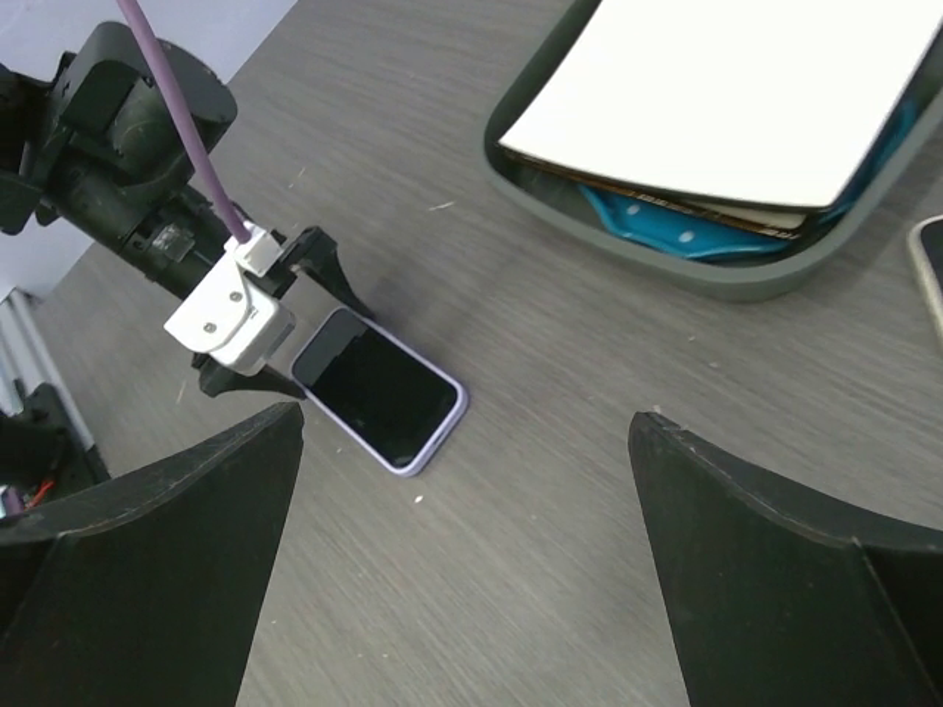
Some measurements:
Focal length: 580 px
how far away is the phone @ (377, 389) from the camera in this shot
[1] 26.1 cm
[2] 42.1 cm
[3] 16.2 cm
[2] 42.1 cm
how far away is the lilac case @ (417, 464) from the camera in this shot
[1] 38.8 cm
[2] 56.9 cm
[1] 38.8 cm
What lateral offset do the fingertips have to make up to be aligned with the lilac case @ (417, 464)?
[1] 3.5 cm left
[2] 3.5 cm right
[1] 3.5 cm left
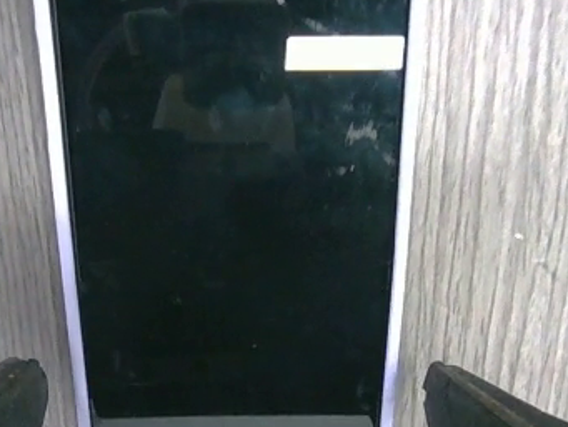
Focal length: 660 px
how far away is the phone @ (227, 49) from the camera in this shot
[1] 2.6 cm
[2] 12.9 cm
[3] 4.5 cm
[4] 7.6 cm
[2] 12.9 cm
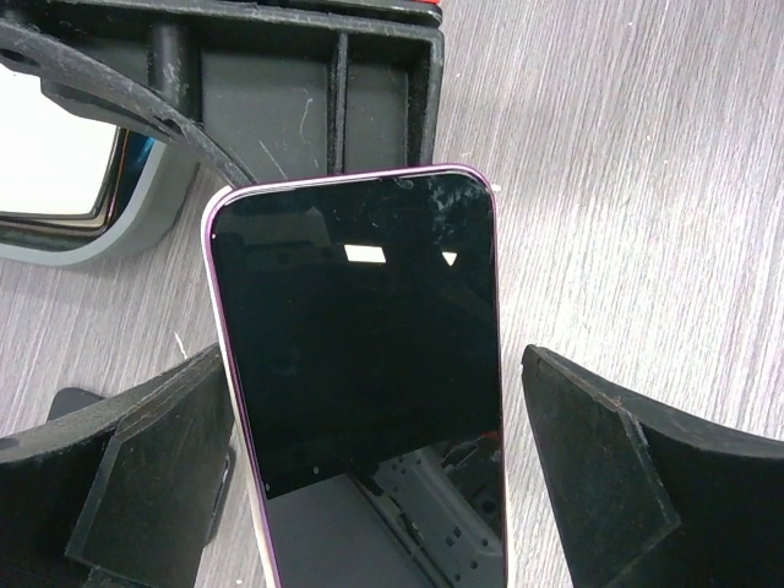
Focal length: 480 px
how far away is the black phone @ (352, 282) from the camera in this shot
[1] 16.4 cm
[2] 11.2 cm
[2] 11.2 cm
